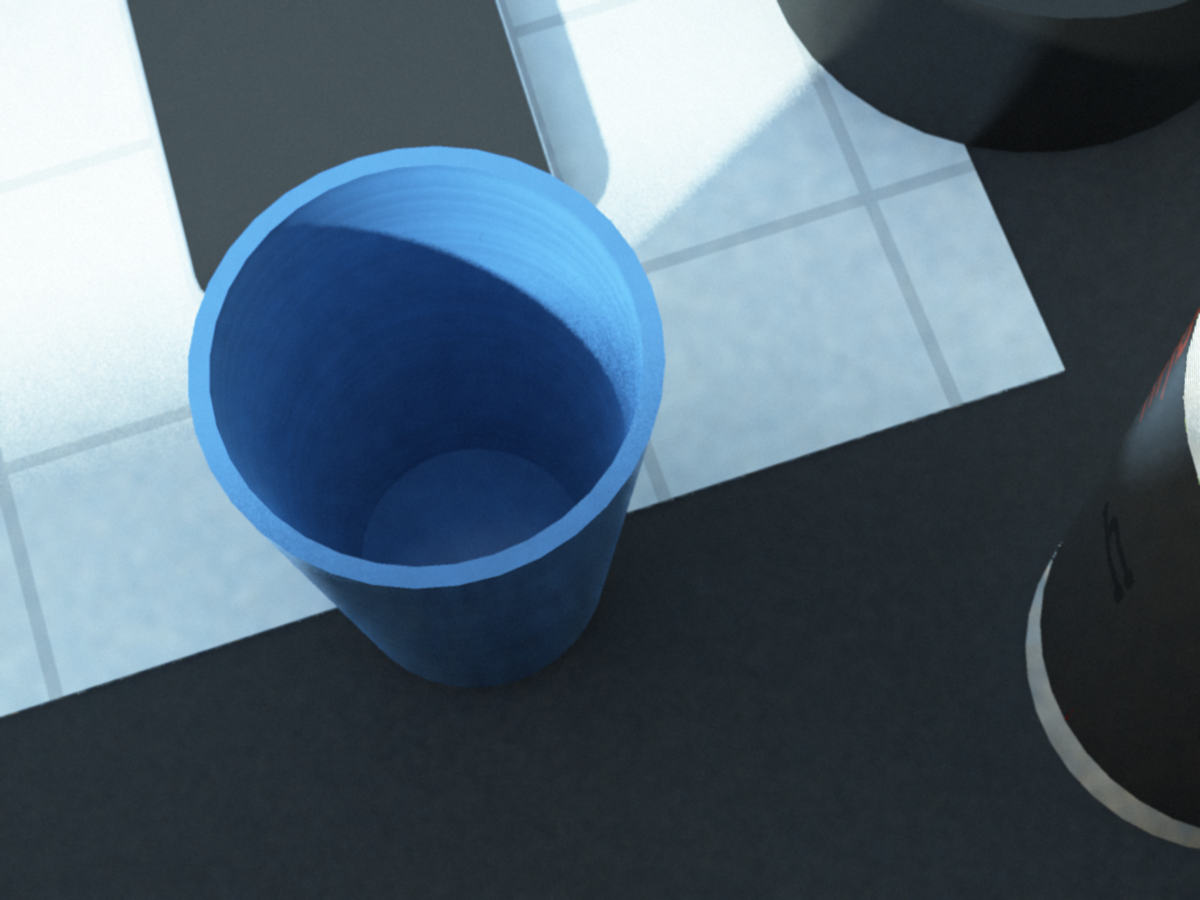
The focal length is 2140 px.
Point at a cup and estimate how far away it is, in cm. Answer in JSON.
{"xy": [434, 401], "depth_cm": 36.9}
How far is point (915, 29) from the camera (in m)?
0.38
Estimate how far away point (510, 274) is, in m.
0.33
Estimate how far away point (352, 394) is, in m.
0.35
